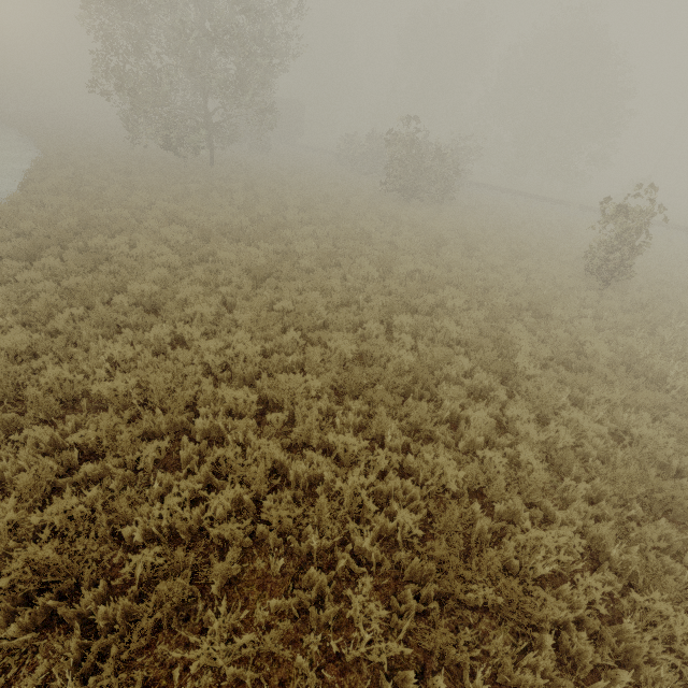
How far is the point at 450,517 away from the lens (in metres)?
4.40

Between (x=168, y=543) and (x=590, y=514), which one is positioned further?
(x=590, y=514)

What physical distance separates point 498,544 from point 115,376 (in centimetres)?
631

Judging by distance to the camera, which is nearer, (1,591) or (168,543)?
(1,591)

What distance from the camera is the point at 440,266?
1187cm

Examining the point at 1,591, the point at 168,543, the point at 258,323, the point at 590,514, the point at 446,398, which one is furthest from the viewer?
the point at 258,323

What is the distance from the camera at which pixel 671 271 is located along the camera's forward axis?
48.8ft

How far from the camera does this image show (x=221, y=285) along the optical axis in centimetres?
957

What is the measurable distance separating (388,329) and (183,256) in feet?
22.4

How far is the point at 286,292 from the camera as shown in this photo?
29.5ft

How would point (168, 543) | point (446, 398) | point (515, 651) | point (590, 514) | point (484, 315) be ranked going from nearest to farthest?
1. point (515, 651)
2. point (168, 543)
3. point (590, 514)
4. point (446, 398)
5. point (484, 315)

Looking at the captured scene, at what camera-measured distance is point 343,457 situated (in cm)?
514

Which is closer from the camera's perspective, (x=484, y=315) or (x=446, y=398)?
(x=446, y=398)

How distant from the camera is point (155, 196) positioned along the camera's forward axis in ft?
50.6

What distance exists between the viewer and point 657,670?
134 inches

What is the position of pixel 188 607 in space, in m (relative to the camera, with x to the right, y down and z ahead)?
(-1.61, 2.73, 3.56)

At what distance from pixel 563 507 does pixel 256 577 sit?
172 inches

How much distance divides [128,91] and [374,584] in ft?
79.6

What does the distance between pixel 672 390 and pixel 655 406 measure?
106 cm

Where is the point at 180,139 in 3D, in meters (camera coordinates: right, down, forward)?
(-10.04, -12.54, 21.06)

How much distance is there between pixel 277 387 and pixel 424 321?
14.7ft

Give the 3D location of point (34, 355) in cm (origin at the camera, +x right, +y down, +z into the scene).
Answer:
(-566, 21, 630)
